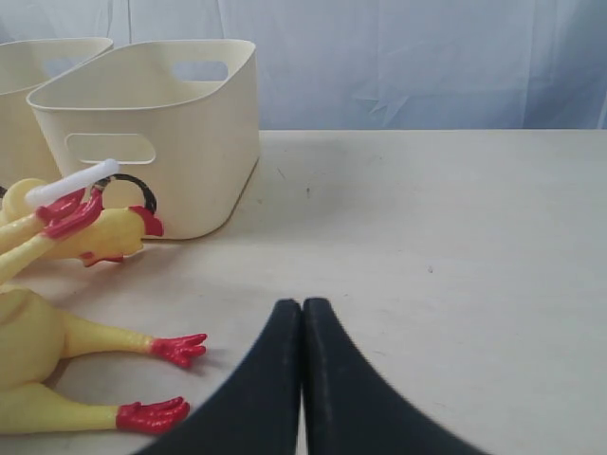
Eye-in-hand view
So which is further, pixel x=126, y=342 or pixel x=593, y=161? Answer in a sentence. Pixel x=593, y=161 sits farther back.
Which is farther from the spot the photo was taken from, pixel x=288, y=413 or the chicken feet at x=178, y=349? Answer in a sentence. It's the chicken feet at x=178, y=349.
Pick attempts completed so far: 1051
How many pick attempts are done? 1051 pick attempts
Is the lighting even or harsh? Fairly even and soft
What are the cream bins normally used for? Storing or carrying things
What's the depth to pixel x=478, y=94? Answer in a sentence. The camera is 29.2 in from pixel x=478, y=94.
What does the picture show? Yellow rubber chickens with red feet lie on a pale table near two cream-coloured bins, with a dark gripper tip at the bottom.
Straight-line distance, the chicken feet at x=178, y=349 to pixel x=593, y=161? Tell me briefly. Somewhere around 20.0 in.
